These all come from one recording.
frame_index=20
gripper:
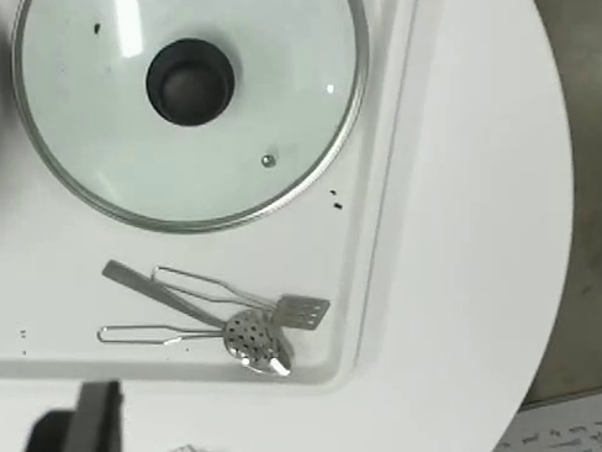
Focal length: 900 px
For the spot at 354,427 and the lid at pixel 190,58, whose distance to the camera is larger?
The spot at 354,427
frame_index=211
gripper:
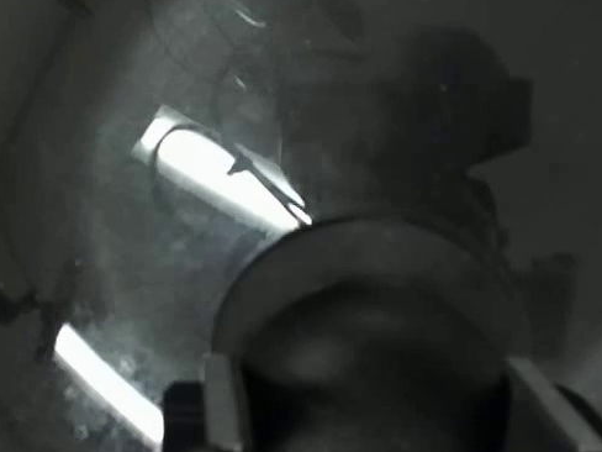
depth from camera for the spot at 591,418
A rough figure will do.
Approx. 0.15 metres
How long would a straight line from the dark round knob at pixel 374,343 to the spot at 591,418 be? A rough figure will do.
Approx. 0.04 metres
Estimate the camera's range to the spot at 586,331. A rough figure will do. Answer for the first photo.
Approx. 1.59 metres
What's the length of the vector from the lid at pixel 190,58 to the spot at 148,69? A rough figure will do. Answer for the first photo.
Approx. 0.04 metres
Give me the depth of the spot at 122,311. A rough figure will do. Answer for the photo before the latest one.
Approx. 0.72 metres
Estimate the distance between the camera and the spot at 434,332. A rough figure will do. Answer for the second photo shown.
Approx. 0.16 metres
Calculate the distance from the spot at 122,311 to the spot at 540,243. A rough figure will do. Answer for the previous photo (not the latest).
Approx. 0.33 metres
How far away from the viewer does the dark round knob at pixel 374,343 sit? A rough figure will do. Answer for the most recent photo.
Approx. 0.16 metres
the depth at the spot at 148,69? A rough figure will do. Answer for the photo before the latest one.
Approx. 0.64 metres
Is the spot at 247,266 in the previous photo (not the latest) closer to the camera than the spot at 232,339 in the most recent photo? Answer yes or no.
No
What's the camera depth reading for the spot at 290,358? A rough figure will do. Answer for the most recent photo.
Approx. 0.16 metres
